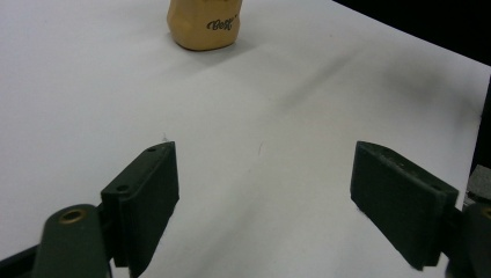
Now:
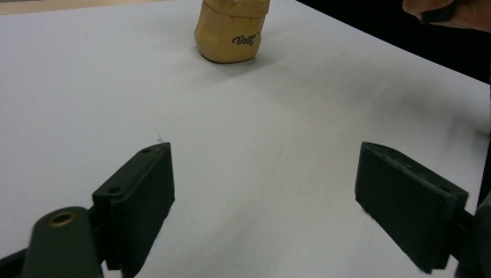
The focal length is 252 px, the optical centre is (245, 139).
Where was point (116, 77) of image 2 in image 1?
[79, 71]
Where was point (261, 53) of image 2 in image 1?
[240, 38]
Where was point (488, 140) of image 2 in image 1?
[479, 122]
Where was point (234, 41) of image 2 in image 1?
[209, 26]
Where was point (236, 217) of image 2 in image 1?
[209, 224]
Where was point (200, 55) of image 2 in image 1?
[175, 42]
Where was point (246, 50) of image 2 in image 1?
[223, 35]
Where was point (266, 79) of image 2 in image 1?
[247, 66]
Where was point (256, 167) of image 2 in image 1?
[232, 166]
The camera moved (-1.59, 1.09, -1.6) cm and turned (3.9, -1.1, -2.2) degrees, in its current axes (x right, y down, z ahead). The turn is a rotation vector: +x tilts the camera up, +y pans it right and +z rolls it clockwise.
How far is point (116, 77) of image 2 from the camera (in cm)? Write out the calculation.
Same point in image 1: (79, 71)
Lens distortion: small
With the camera's turn undone = (79, 71) rotated by (-3.9, 1.1, 2.2) degrees = (91, 84)
Parallax in x = 91 - 116 = -25 px
Pixels from centre = 91 - 245 = -154 px
Depth = (focal length * move right - pixels from centre * move ahead) / parallax = (252 * (-1.59) - (-154) * (-1.6)) / (-25) = (-400.68 - 246.4) / (-25) = -647.08 / (-25) = 25.9 cm
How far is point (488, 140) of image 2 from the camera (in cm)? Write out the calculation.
Same point in image 1: (479, 122)
Lens distortion: small
With the camera's turn undone = (479, 122) rotated by (-3.9, 1.1, 2.2) degrees = (488, 148)
Parallax in y = 148 - 140 = 8 px, too small to triangulate
Estimated depth: about 31.4 cm
